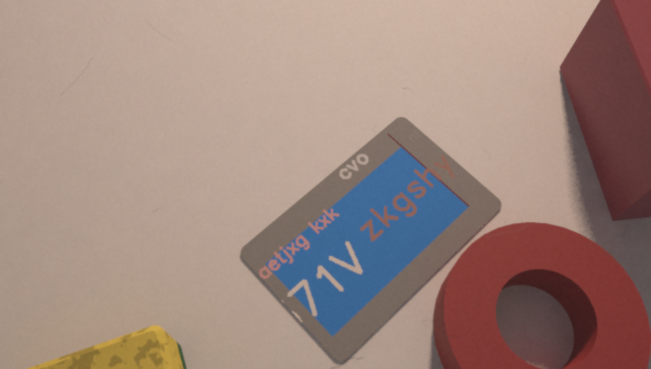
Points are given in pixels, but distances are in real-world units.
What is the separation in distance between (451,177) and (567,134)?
0.173ft

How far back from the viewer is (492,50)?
0.258 m

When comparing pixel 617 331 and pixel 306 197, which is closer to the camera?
pixel 617 331

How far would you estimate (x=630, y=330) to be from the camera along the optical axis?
188 millimetres

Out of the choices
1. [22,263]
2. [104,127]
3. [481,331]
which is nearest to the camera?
[481,331]

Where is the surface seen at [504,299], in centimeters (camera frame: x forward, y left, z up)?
(21.1, -6.3, -4.0)

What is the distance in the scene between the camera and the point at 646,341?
18.6 centimetres

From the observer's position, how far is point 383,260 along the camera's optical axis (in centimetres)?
21.5

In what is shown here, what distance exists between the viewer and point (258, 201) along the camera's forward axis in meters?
0.225

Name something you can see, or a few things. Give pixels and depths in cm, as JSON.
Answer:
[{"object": "card", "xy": [369, 236], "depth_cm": 21.9}]

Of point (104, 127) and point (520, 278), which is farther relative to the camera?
point (104, 127)

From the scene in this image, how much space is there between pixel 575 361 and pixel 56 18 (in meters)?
0.246

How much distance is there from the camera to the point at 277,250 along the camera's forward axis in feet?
0.709

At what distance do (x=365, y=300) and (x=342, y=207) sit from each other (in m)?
0.036

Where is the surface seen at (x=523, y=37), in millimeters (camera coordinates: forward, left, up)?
(261, -86, 64)

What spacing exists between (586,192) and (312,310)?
0.114 m

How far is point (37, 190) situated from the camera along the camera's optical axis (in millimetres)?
226

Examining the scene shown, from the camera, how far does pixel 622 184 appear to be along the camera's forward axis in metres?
0.214
